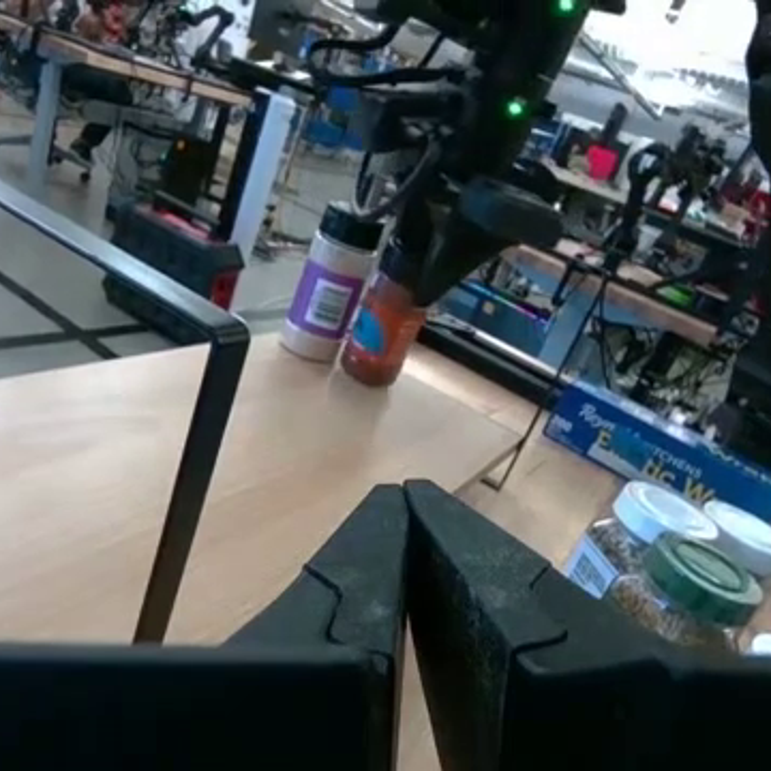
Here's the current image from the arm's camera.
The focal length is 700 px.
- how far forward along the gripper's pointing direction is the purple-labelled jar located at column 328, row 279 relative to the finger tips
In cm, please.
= 38.9
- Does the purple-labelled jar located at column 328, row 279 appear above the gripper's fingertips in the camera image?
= yes
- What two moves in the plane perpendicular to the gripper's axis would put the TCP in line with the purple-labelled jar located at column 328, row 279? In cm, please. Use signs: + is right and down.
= -1.5, 3.8
